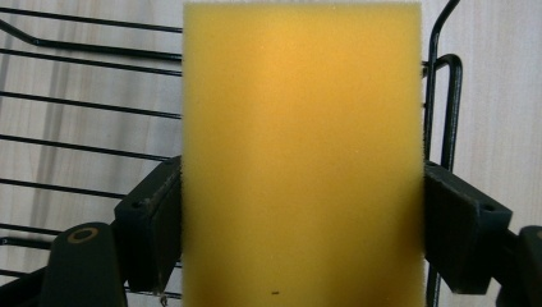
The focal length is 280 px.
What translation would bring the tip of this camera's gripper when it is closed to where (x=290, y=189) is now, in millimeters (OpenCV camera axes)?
(-5, 2, -44)

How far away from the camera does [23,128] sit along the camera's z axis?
0.145m

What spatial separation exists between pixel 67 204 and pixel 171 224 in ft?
0.347

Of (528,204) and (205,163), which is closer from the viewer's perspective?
(205,163)

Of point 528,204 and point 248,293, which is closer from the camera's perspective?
point 248,293

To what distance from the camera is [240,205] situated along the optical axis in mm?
70

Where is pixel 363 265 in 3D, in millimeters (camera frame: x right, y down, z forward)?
(24, 29, 72)

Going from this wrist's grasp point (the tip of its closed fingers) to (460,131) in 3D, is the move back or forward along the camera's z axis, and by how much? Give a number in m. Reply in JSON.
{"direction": "forward", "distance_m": 0.033}

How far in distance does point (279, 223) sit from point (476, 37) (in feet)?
0.512

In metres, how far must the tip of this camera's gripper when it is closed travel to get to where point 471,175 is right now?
0.101

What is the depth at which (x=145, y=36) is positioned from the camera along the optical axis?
0.482 feet

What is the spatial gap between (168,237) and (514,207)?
17.2 centimetres

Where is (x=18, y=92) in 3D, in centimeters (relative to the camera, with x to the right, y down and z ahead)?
(-13.4, -3.2, 14.6)

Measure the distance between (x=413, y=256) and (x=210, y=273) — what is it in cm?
5.5

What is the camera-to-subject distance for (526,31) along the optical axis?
14.9 cm

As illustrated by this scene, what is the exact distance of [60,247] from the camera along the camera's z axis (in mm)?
59

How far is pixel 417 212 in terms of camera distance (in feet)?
0.248

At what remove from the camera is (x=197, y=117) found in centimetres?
7.2

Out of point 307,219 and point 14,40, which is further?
point 14,40

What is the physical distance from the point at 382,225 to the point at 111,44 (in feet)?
0.514

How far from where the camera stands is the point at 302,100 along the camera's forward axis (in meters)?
0.075

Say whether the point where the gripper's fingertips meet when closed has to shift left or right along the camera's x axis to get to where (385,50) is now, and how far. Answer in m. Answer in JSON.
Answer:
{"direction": "right", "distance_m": 0.024}

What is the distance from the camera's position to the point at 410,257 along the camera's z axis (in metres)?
0.074

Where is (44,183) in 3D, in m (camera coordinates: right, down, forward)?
(-0.119, 0.016, 0.144)

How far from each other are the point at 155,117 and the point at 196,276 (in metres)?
0.097
